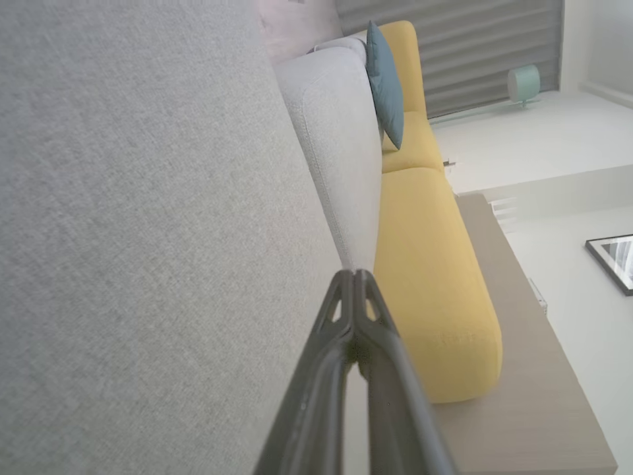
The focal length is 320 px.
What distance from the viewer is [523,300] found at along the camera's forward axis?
3.680 feet

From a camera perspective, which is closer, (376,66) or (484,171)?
(376,66)

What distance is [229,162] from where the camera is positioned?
246mm

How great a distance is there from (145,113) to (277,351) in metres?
0.188

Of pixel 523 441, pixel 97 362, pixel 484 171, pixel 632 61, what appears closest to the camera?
pixel 97 362

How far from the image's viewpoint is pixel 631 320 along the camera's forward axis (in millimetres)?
1133

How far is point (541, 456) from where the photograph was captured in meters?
0.713

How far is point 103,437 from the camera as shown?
138mm

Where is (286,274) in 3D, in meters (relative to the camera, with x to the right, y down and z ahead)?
(-0.027, 0.034, 0.297)

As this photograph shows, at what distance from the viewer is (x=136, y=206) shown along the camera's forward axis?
0.549 feet

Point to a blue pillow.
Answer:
(385, 86)

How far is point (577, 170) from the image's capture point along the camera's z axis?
5.731 feet

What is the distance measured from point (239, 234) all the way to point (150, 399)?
118mm

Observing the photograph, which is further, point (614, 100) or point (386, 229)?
point (614, 100)

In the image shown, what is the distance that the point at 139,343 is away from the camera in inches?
6.20

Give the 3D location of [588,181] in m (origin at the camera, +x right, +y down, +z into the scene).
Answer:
(1.602, -0.336, 1.724)

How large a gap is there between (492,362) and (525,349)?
11.54 inches

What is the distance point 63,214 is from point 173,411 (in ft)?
0.352
